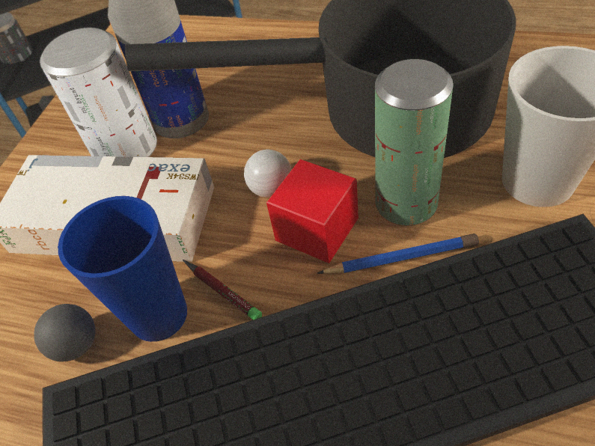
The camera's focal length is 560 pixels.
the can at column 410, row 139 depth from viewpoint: 15.5 inches
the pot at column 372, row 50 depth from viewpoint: 23.8 inches
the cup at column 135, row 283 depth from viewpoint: 14.2 inches
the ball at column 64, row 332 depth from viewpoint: 15.9 inches
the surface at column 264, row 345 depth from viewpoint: 15.9 inches
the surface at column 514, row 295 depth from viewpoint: 15.9 inches
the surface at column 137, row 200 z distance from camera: 15.0 inches
